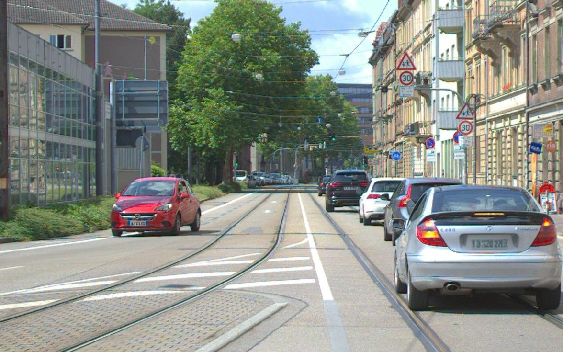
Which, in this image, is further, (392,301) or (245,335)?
(392,301)

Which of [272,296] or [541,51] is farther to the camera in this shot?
[541,51]

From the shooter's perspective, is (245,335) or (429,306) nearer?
(245,335)

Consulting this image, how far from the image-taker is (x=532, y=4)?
222 feet

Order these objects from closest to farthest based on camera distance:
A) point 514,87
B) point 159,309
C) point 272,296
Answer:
point 159,309 → point 272,296 → point 514,87

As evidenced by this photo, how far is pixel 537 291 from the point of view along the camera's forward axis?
56.9ft

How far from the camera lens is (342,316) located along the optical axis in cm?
1759

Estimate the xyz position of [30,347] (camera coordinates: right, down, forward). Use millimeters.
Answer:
(-2221, 1514, 14625)

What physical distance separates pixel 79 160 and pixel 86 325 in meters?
59.9

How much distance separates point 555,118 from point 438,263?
4544 centimetres

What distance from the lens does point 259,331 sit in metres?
15.7

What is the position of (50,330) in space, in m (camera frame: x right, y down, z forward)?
(-2.25, 1.50, 16.12)

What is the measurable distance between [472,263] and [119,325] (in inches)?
149

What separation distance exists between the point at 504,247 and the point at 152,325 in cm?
385

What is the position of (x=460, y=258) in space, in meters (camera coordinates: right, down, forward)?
(1.91, 0.87, 17.38)

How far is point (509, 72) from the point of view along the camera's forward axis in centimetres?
7757

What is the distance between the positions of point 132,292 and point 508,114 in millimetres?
56769

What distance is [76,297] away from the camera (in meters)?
20.2

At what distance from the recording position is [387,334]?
1577cm

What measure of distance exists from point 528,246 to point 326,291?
4.38 m

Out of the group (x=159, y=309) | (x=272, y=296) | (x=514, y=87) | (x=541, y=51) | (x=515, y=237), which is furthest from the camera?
(x=514, y=87)

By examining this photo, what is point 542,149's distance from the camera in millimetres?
65184

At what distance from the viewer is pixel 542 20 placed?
6686cm
